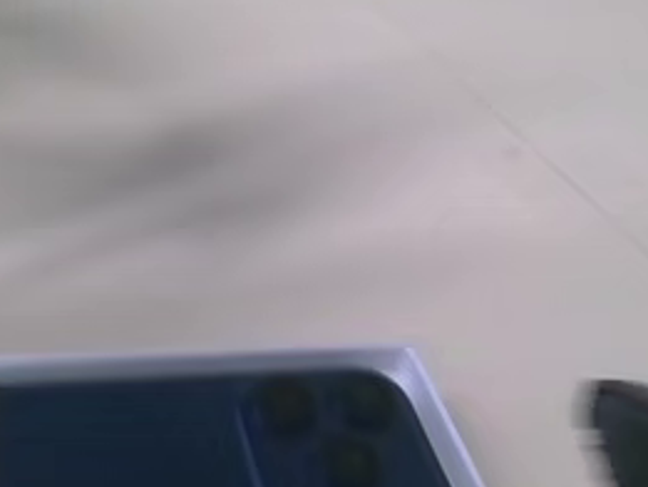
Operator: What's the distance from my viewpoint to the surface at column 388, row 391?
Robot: About 238 mm from the camera.
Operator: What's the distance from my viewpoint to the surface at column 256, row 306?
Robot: About 265 mm from the camera.
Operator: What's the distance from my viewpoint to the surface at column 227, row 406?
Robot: About 224 mm from the camera.
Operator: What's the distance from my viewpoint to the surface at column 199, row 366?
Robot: About 240 mm from the camera.
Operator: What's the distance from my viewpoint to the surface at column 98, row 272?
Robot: About 266 mm from the camera.
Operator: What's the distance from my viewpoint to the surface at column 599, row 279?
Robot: About 303 mm from the camera.
